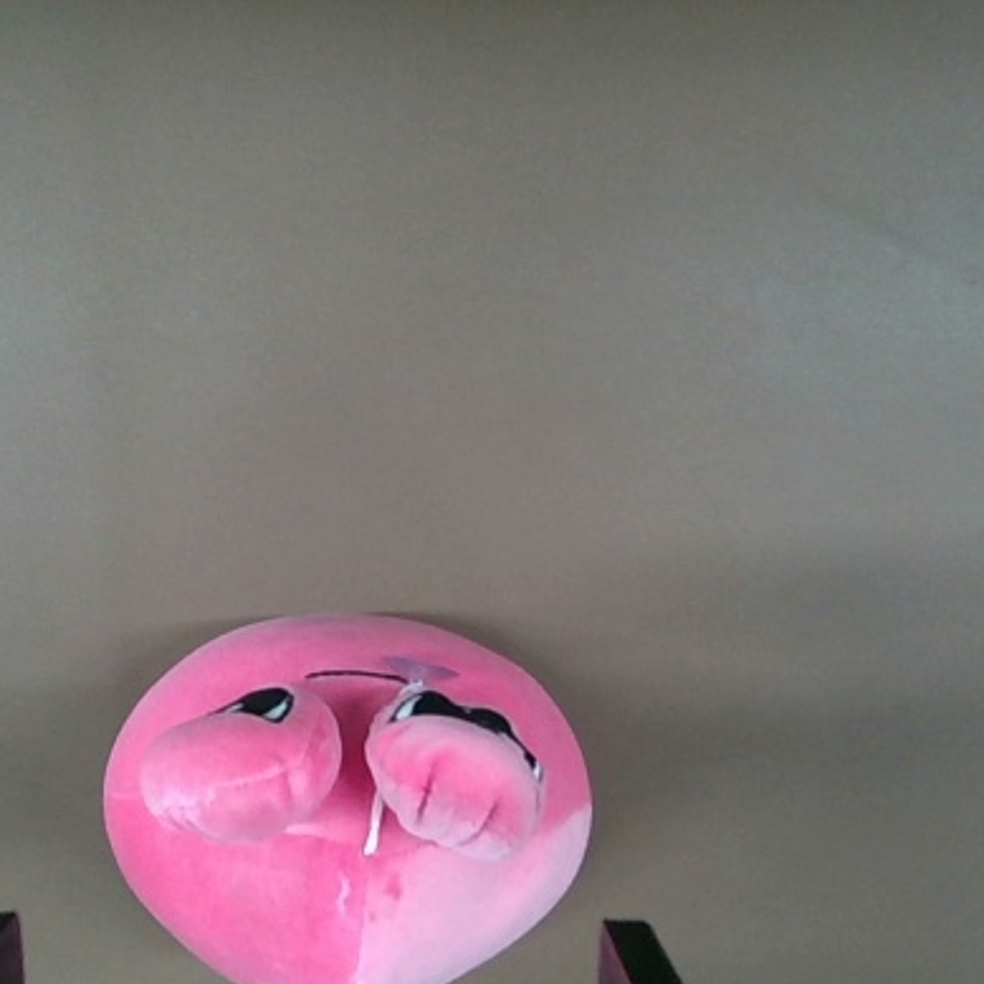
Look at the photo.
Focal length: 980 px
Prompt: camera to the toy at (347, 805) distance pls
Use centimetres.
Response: 30.1 centimetres

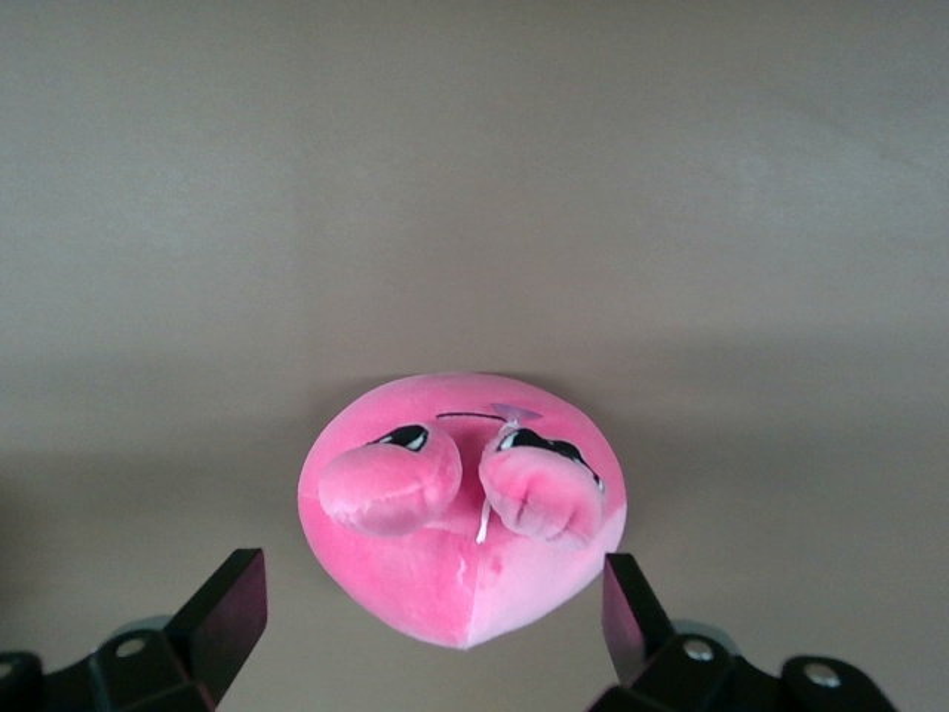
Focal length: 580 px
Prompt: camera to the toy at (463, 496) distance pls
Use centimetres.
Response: 24.9 centimetres

